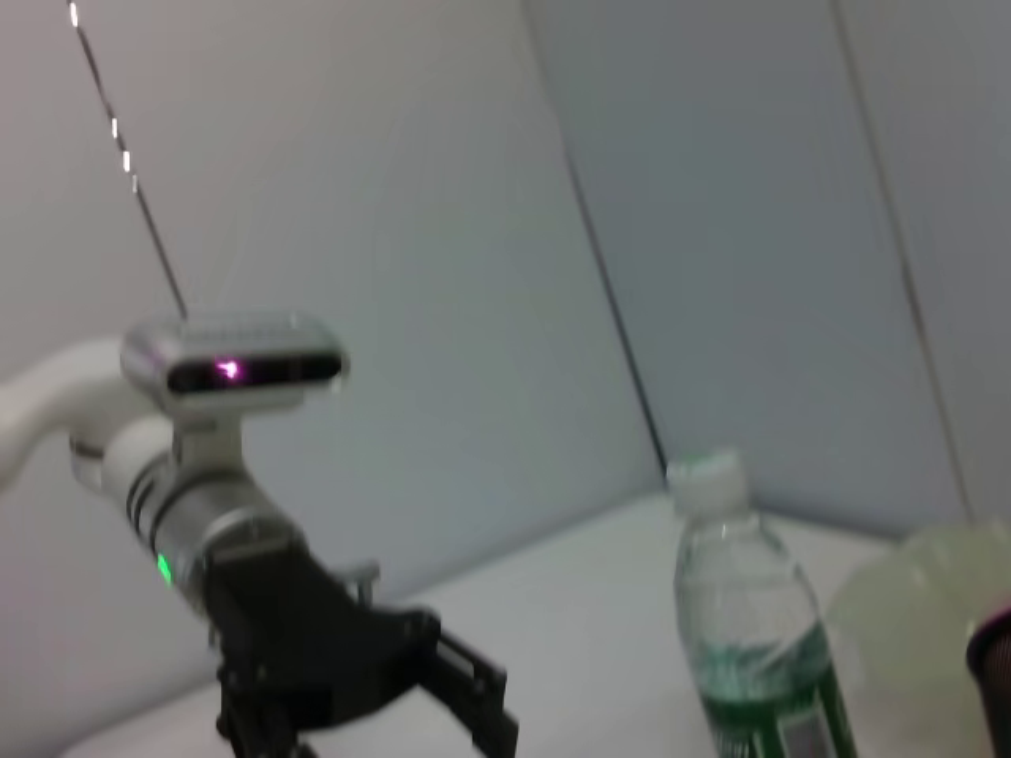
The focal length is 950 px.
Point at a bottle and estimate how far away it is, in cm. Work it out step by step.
Location: (759, 648)
Edges: (680, 635), (814, 596)
Apparent size = √((814 − 680)² + (635 − 596)²) = 140 px
Physical size ≈ 5.8 cm
Distance from the camera = focal length × physical size / apparent size = 950 × 5.8 / 140 = 39.4 cm
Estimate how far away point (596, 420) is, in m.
0.980
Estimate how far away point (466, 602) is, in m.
0.846
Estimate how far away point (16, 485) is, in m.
0.772
